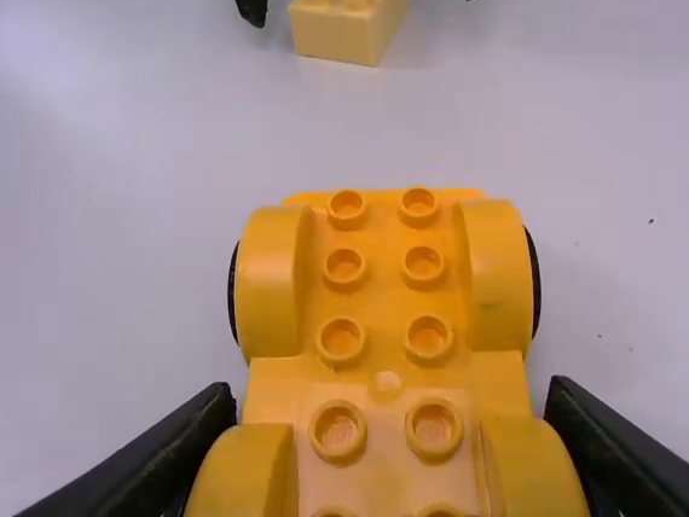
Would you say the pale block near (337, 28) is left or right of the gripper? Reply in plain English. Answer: Pretty sure it's left.
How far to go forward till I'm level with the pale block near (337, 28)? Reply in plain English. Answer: About 117 millimeters.
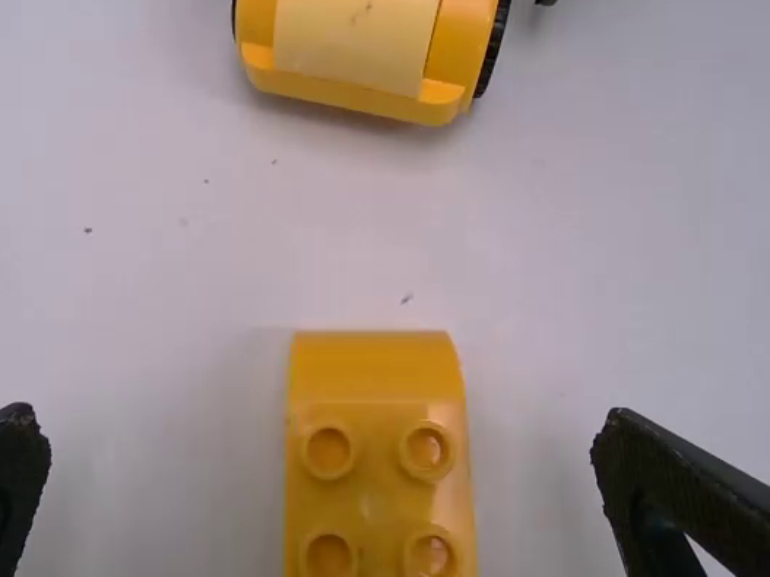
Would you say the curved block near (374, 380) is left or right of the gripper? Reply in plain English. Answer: Pretty sure it's right.
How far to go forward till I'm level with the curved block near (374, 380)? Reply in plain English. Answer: About 10 millimeters.
